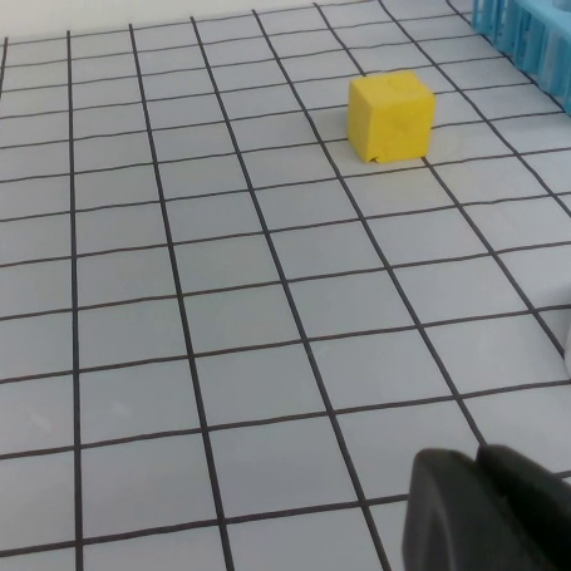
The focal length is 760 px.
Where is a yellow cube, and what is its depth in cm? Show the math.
Pixel: (390, 116)
Edge pixels: (390, 72), (390, 162)
Span in the image = 162 − 72 = 90 px
Actual span ≈ 5.2 cm
Depth = focal length × actual span / span in the image = 760 × 5.2 / 90 = 43.9 cm
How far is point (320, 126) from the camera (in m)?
0.493
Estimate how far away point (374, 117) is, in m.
0.429
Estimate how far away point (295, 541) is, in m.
0.262
